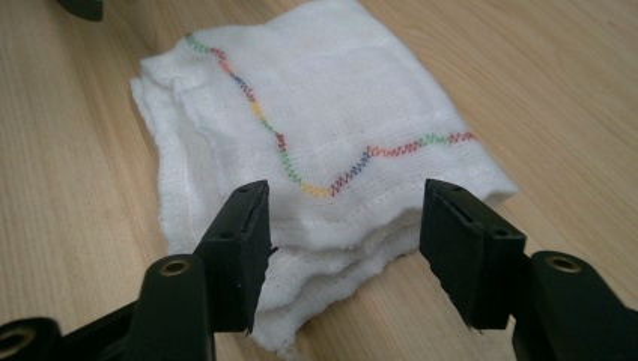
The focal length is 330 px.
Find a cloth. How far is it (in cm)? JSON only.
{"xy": [295, 101], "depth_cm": 14.5}
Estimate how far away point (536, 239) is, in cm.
15.3
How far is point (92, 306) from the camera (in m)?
0.126
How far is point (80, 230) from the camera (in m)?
0.140
